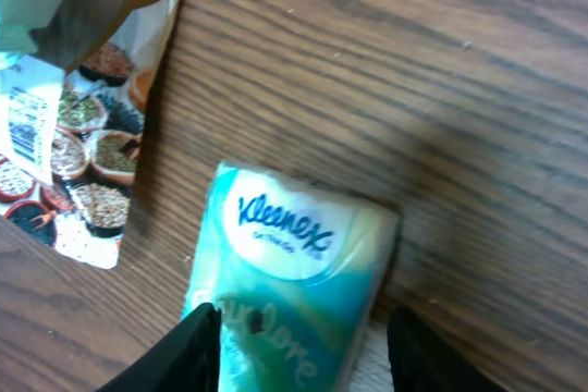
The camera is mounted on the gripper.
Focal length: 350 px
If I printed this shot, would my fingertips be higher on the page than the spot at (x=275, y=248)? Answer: No
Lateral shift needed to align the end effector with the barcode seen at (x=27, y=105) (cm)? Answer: Left by 9.2 cm
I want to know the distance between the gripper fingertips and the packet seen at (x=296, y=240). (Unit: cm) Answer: 2.3 cm
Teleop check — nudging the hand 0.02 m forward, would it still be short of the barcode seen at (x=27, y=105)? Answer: Yes
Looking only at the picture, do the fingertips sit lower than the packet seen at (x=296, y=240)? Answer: Yes
